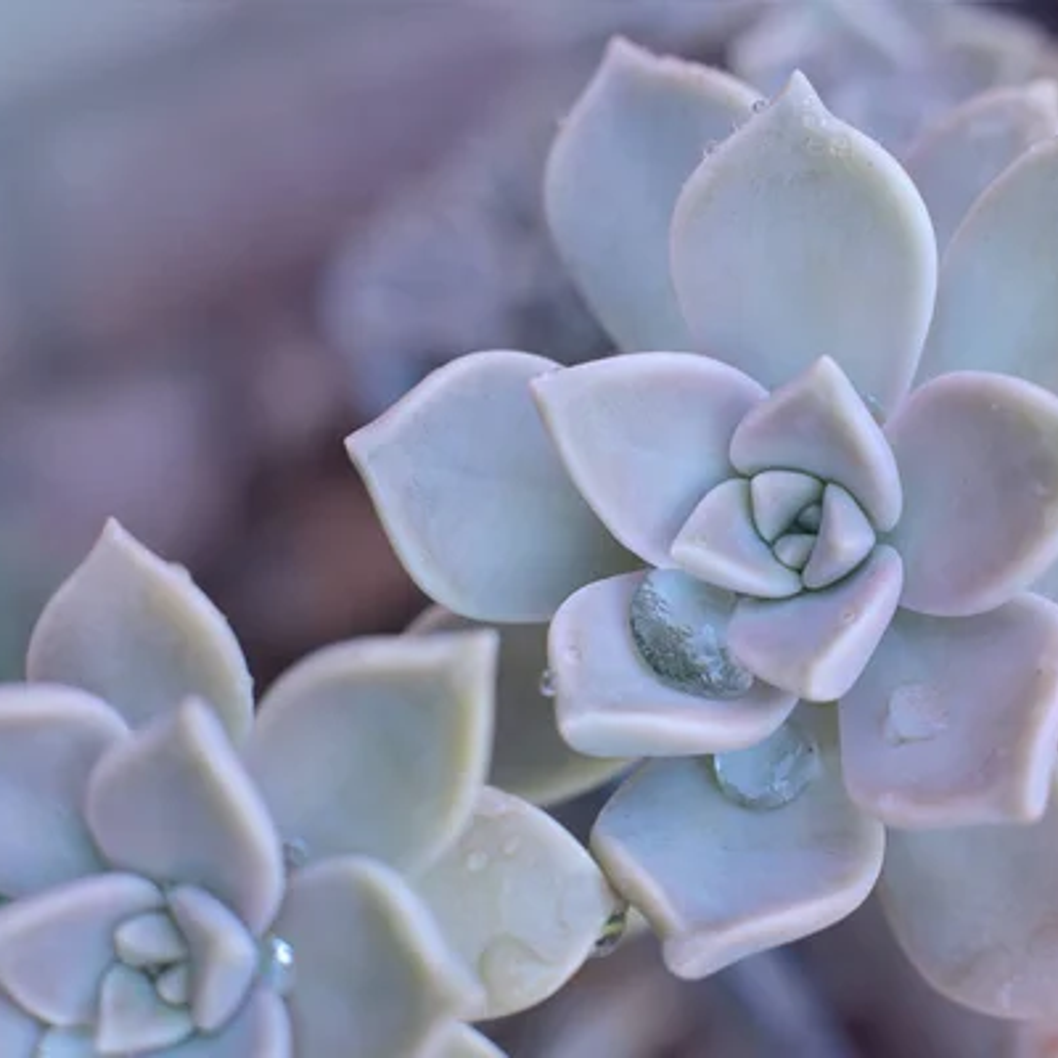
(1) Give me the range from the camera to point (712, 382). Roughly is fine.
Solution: 18cm.
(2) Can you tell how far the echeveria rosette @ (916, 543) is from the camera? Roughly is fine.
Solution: 18cm.
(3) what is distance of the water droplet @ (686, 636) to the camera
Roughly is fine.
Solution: 18cm.
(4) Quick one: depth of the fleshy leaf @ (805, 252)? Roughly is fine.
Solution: 19cm.
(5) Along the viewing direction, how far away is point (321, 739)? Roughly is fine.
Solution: 18cm.
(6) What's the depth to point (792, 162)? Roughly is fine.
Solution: 18cm.
